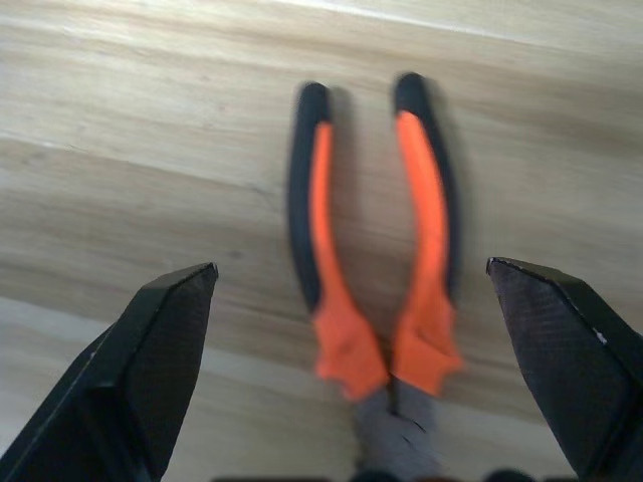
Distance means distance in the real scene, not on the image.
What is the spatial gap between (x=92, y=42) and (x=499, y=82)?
164mm

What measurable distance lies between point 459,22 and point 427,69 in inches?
1.01

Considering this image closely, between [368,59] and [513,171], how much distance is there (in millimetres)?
70

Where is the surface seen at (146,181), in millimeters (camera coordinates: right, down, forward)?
(-64, -23, 148)

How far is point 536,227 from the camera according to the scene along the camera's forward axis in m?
0.14

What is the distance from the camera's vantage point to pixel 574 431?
0.229ft

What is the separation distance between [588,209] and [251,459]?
0.15 m

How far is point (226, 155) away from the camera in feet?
0.49

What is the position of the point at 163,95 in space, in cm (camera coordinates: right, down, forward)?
(-6.0, -5.7, 15.4)

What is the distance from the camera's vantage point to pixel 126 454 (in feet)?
0.21

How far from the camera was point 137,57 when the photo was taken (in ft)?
0.52

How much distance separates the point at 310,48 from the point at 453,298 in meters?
0.11

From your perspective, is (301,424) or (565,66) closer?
(301,424)

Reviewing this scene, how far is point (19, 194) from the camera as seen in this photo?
0.15m

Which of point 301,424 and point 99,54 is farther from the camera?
point 99,54

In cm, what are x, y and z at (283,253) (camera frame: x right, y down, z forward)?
(-1.2, 0.4, 14.1)

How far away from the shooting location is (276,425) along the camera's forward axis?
13.1 cm

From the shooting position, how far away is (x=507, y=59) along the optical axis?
15.4 centimetres

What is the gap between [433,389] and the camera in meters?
0.12

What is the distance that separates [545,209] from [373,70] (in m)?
0.08
